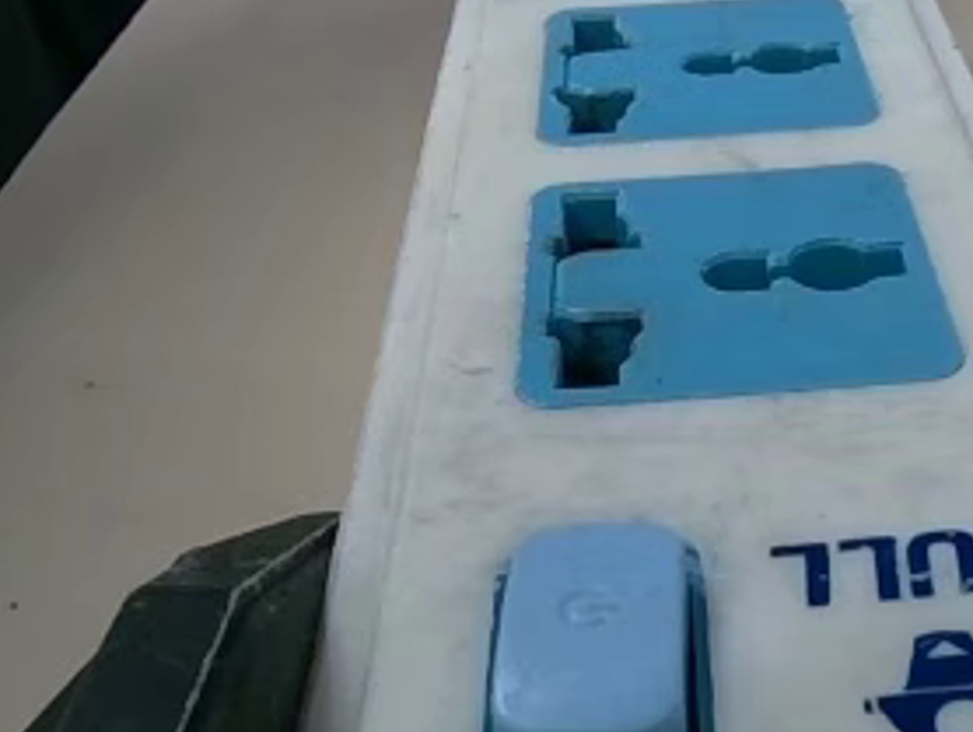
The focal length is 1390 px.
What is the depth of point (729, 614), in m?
0.079
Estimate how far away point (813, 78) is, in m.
0.137
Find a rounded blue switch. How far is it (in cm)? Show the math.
Pixel: (596, 681)
Edges: (495, 658), (694, 658)
Apparent size = 694 - 495 = 199 px
Actual size: about 1.1 cm
Distance = focal length * actual size / apparent size = 1390 * 1.1 / 199 = 7.7 cm
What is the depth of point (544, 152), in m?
0.126
